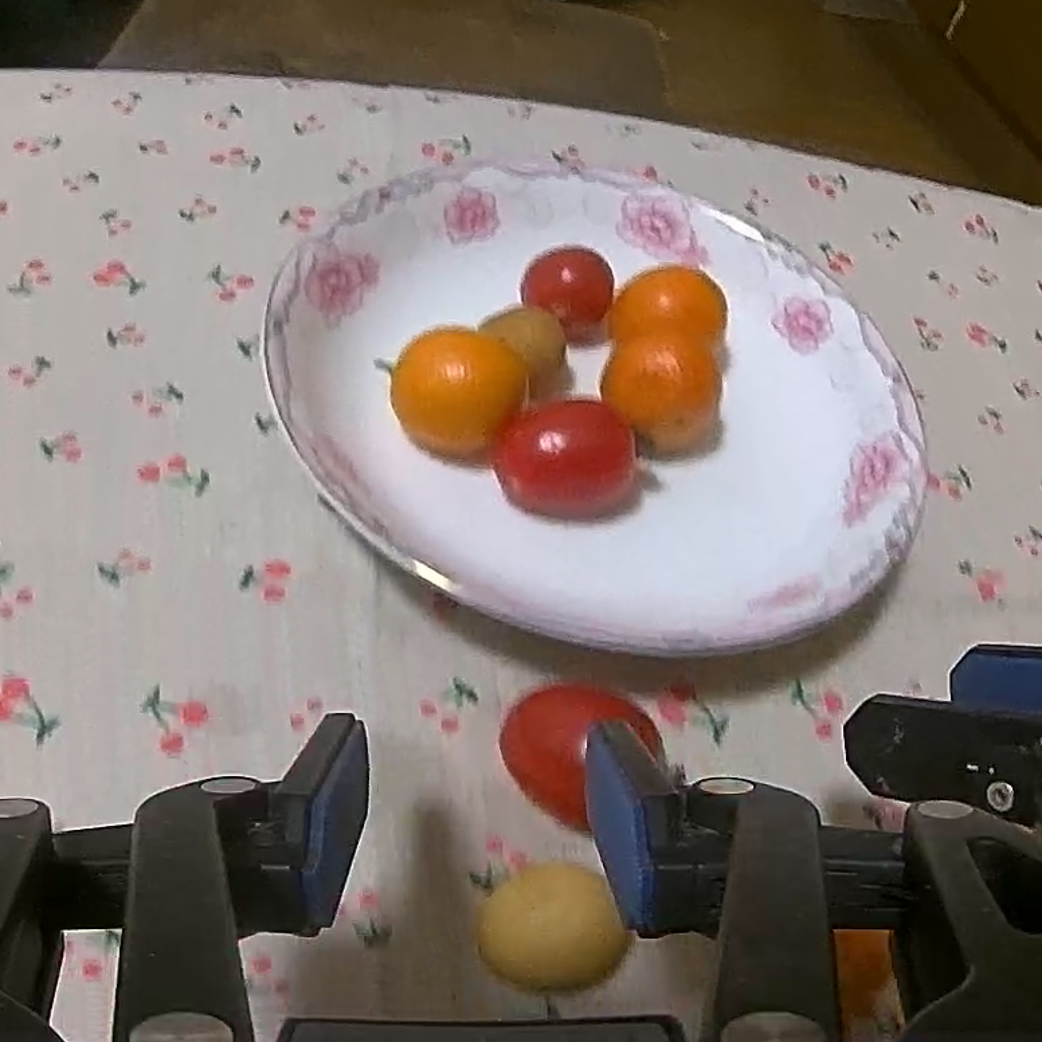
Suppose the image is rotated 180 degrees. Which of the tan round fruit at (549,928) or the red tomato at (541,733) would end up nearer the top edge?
the tan round fruit
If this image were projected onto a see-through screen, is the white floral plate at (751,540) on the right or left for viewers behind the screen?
left
